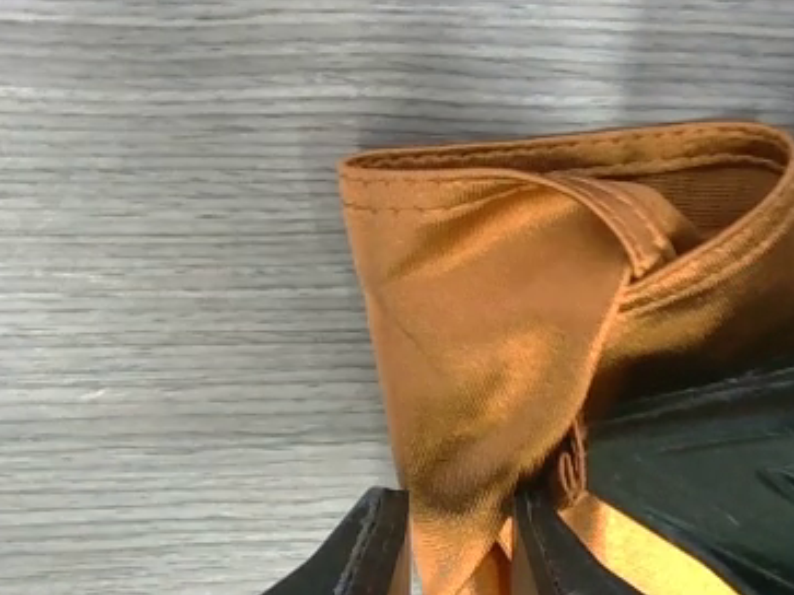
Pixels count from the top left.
1. Quick sanity check: is the cloth at (554, 276) closer than 70 millimetres to the end effector tips? (Y/N)
Y
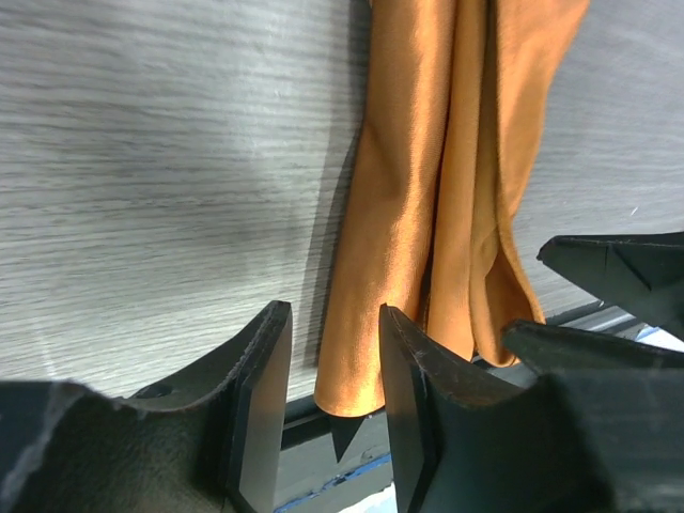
2. Quick sanity check: is the cloth at (462, 70) closer than 40 millimetres to the end effector tips? (Y/N)
N
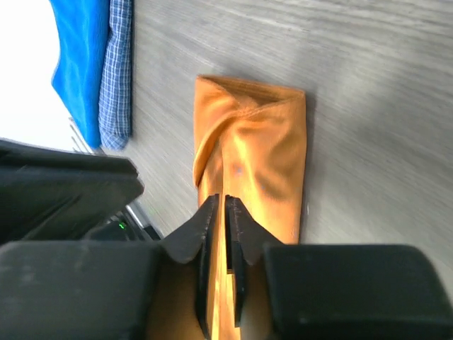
3. Quick sanity check: is the blue towel at (115, 84) closer than 130 millimetres to the end effector tips? (Y/N)
N
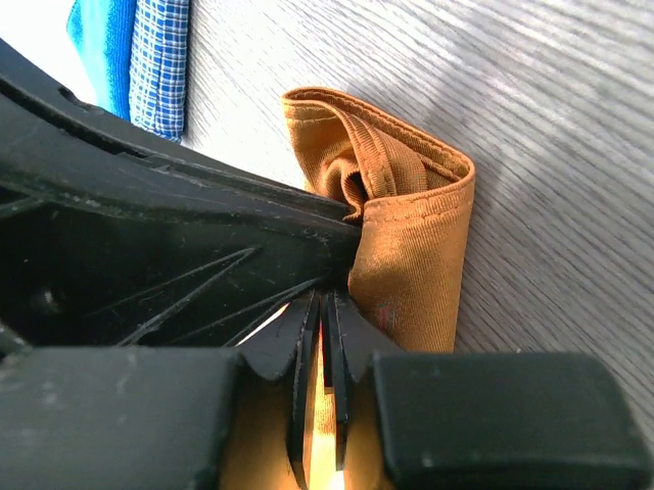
4. Quick sanity check: is the blue-and-white checked cloth at (157, 63) closer than 360 millimetres to the end effector tips? (Y/N)
Y
